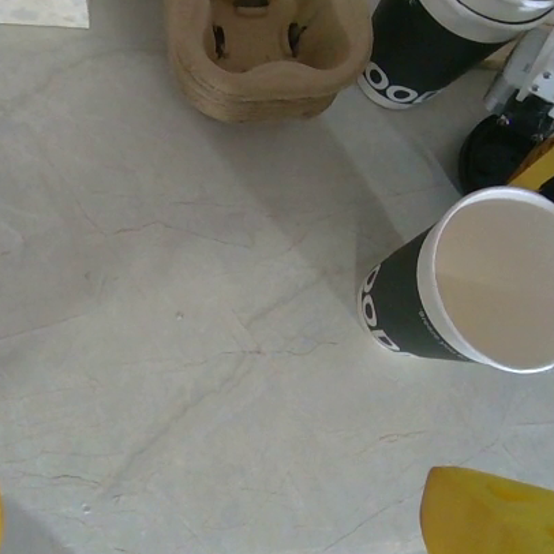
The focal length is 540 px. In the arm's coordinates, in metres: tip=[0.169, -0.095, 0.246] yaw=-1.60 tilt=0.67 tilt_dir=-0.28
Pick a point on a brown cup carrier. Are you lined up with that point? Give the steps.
Brown cup carrier: at (266, 40)
Spot straight below the gripper: (133, 429)
Error right in the image ≈ 0.072 m
Error up in the image ≈ 0.231 m
Image right, in the arm's axes = (cos(yaw), sin(yaw)) = (cos(-1.60), sin(-1.60)) = (-0.029, -1.000)
Image up, in the arm's axes = (-sin(yaw), cos(yaw)) = (1.000, -0.029)
Move = error right * image right + error up * image up = 0.072 * (-0.029, -1.000) + 0.231 * (1.000, -0.029) = (0.229, -0.079) m
Target = tip + move = (0.169, -0.095) + (0.229, -0.079) = (0.398, -0.174) m
Length of the move = sqrt(0.229^2 + (-0.079)^2) = 0.242 m
Lined up (within 0.02 m)? 0.242 >= 0.02, so no
